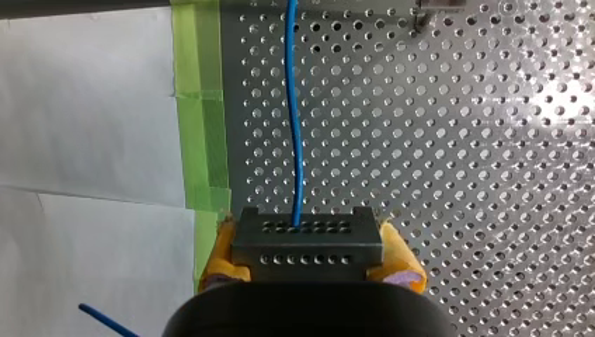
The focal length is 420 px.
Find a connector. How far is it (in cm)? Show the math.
Location: (306, 243)
Edges: (232, 244), (380, 244)
Size in the image = 380 - 232 = 148 px
Physical size ≈ 4.1 cm
Distance = focal length · physical size / size in the image = 420 · 4.1 / 148 = 11.6 cm
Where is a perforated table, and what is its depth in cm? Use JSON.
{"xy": [493, 174], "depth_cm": 40.0}
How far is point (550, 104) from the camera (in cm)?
38.0
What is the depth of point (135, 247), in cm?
48.8
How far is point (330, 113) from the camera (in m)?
0.414
